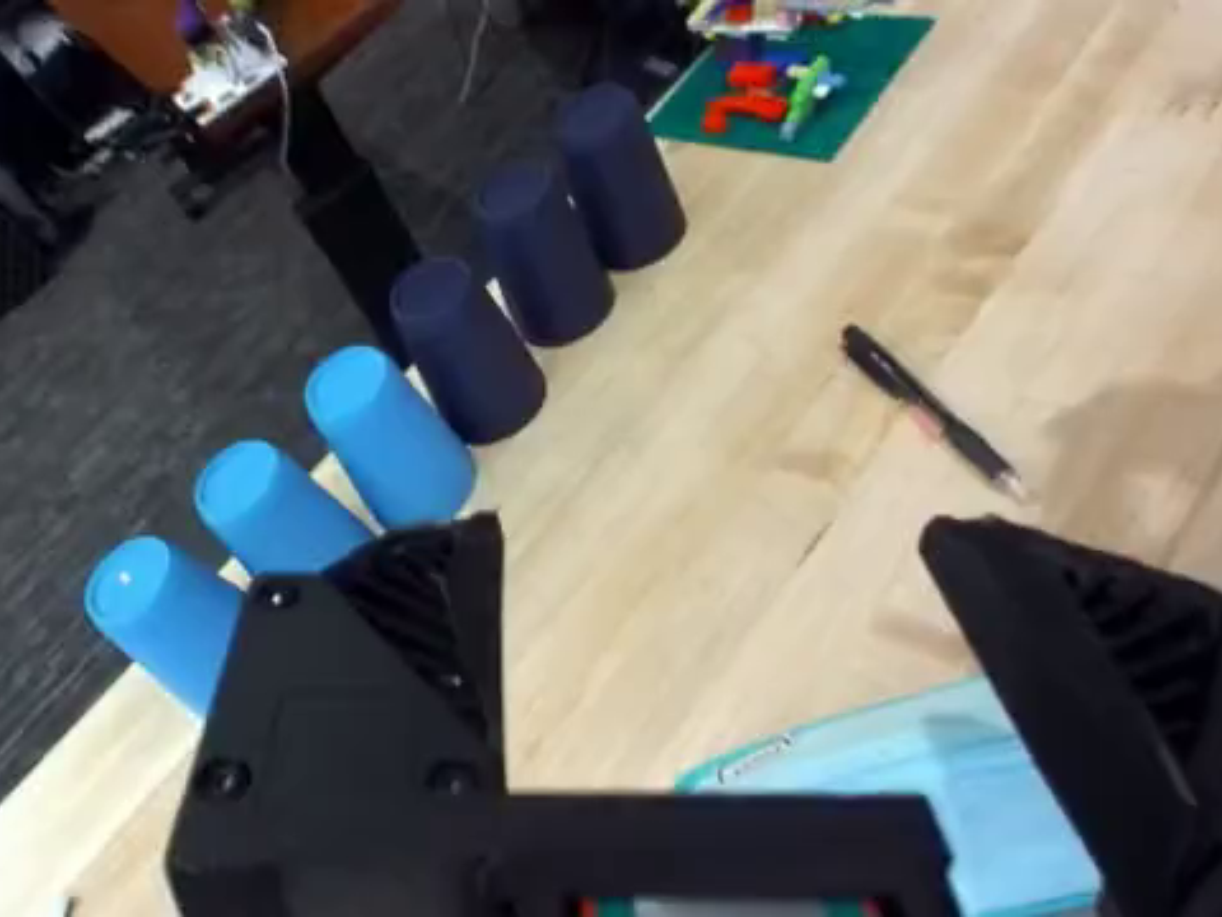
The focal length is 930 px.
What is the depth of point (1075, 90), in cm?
59.0
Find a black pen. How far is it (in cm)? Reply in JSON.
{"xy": [871, 357], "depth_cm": 51.4}
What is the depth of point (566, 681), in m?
0.476
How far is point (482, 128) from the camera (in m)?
2.470
